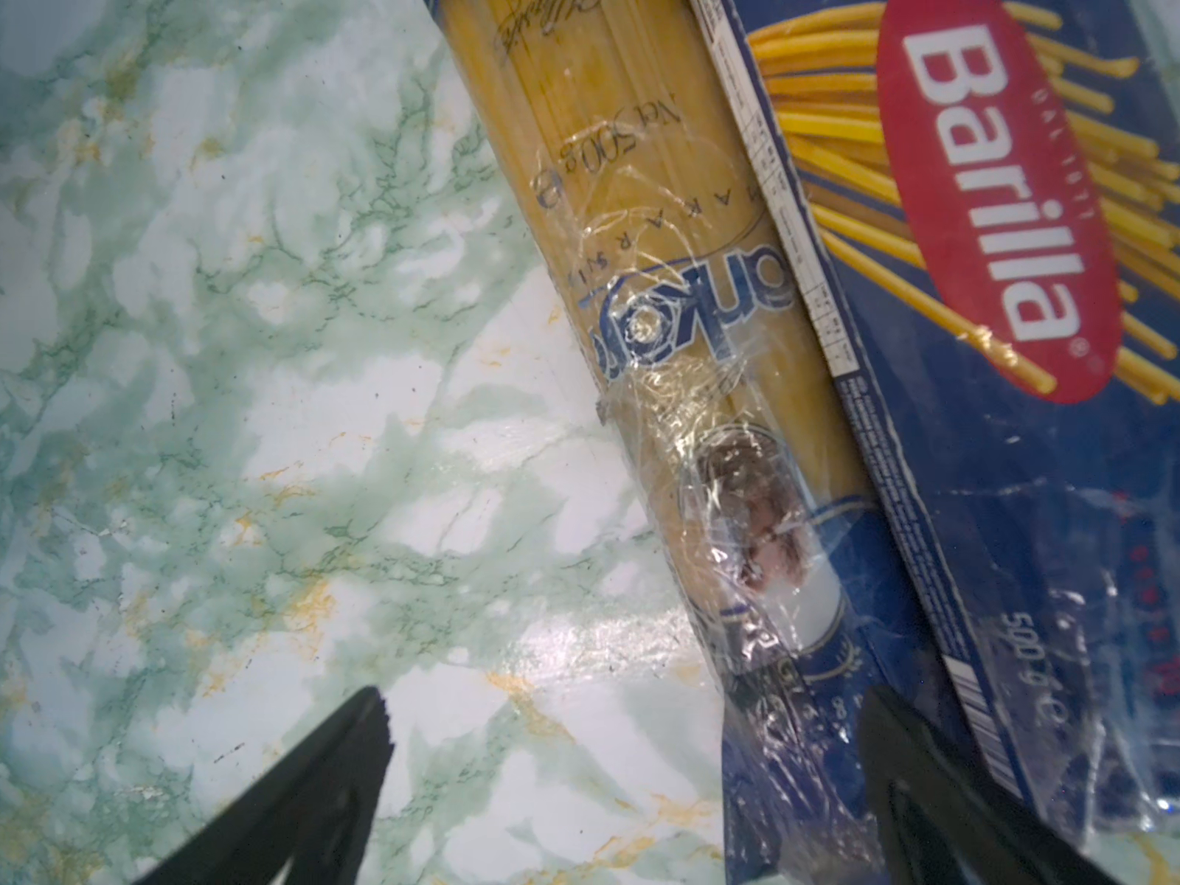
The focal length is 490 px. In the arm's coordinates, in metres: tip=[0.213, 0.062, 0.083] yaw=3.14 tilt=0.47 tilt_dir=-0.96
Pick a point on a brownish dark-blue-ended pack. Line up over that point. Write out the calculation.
Brownish dark-blue-ended pack: at (638, 193)
Going straight down, the gripper lands at: (670, 579)
Error right in the image ≈ -0.004 m
Error up in the image ≈ 0.103 m
Image right, in the arm's axes = (cos(yaw), sin(yaw)) = (cos(3.14), sin(3.14)) = (-1.000, 0.002)
Image up, in the arm's axes = (-sin(yaw), cos(yaw)) = (-0.002, -1.000)
Move = error right × image right + error up × image up = -0.004 × (-1.000, 0.002) + 0.103 × (-0.002, -1.000) = (0.004, -0.103) m
Goal = tip + move = (0.213, 0.062) + (0.004, -0.103) = (0.217, -0.041) m
Length of the move = √(0.004² + (-0.103)²) = 0.103 m
Lined up before moving (within 0.02 m)? 0.103 ≥ 0.02, so no
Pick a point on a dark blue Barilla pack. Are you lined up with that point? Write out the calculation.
Dark blue Barilla pack: at (1007, 230)
Going straight down, the gripper lands at: (670, 579)
Error right in the image ≈ 0.070 m
Error up in the image ≈ 0.087 m
Image right, in the arm's axes = (cos(yaw), sin(yaw)) = (cos(3.14), sin(3.14)) = (-1.000, 0.002)
Image up, in the arm's axes = (-sin(yaw), cos(yaw)) = (-0.002, -1.000)
Move = error right × image right + error up × image up = 0.070 × (-1.000, 0.002) + 0.087 × (-0.002, -1.000) = (-0.070, -0.087) m
Goal = tip + move = (0.213, 0.062) + (-0.070, -0.087) = (0.143, -0.025) m
Length of the move = √((-0.070)² + (-0.087)²) = 0.112 m
Lined up (within 0.02 m)? 0.112 ≥ 0.02, so no
